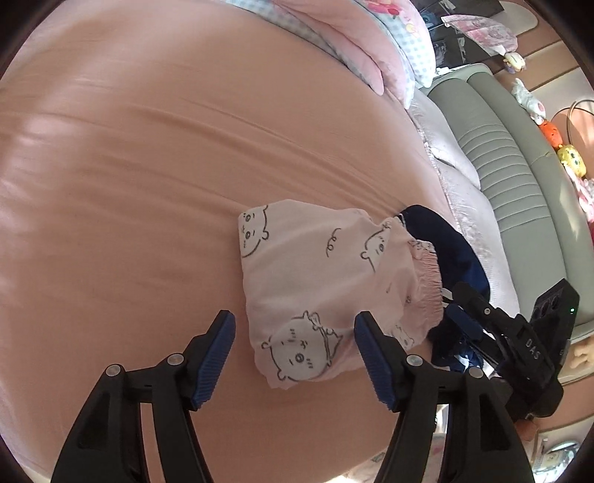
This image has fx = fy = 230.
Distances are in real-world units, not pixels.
A straight line from the spot at pixel (x=480, y=324) to the spot at pixel (x=451, y=128) would be 114.1 cm long.
The photo places the spot at pixel (x=282, y=206) at a depth of 14.5 cm.
The depth gap between the spot at pixel (x=210, y=265) and the farther spot at pixel (x=451, y=128) is 68.5 cm.
A string stretched from the spot at pixel (x=237, y=183) to the spot at pixel (x=210, y=265) would measure 6.6 cm.
